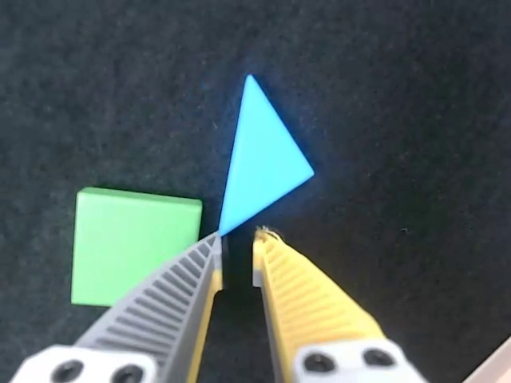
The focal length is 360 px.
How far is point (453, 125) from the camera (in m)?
0.117
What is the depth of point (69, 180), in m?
0.110
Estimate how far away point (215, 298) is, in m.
0.124
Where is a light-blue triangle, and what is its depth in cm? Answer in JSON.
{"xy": [259, 152], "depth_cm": 10.5}
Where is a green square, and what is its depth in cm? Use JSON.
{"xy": [132, 243], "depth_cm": 10.9}
